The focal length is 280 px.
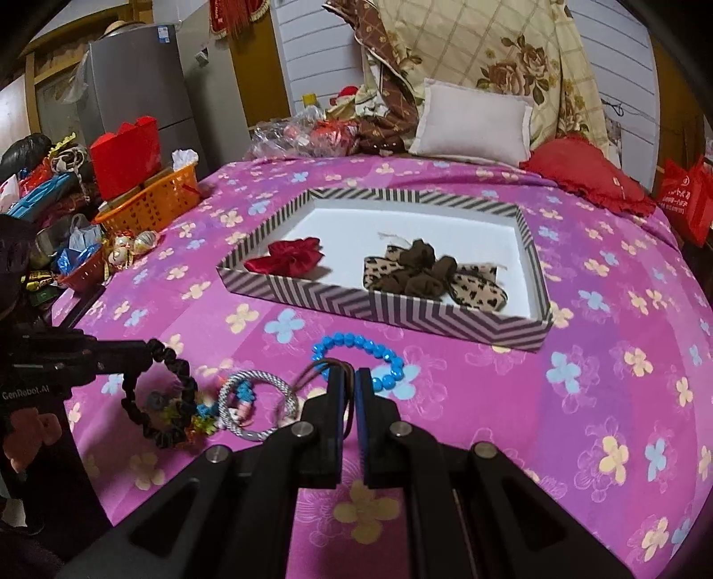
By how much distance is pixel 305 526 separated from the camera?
0.393 feet

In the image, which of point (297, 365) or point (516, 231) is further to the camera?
point (516, 231)

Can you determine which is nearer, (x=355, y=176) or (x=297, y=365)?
(x=297, y=365)

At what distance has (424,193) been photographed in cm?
34.8

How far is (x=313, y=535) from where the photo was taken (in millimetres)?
115

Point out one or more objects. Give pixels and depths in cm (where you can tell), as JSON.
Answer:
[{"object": "white pillow", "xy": [473, 120], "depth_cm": 66.7}, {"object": "silver-grey braided ring", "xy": [256, 403]}, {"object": "striped box", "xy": [450, 319], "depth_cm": 19.3}, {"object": "red cushion", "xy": [588, 178]}, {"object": "blue bead bracelet", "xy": [361, 352]}, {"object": "leopard-print bow", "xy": [430, 274], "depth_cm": 22.4}]

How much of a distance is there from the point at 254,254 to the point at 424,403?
10.36 inches

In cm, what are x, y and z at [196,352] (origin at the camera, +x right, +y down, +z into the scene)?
(-14.4, 4.7, 23.6)

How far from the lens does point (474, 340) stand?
0.199 metres

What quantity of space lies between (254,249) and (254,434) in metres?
0.234

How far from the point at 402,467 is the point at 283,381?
0.469ft

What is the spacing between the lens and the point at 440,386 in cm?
17.9

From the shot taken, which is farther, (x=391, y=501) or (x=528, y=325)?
(x=528, y=325)

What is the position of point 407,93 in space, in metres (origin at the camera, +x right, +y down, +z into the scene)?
(0.228, -0.767, 0.750)

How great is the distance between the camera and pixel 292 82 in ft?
3.282

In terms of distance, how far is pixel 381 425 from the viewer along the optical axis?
0.081 metres

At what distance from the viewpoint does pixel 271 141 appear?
848 mm

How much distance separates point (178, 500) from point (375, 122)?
1.033 meters
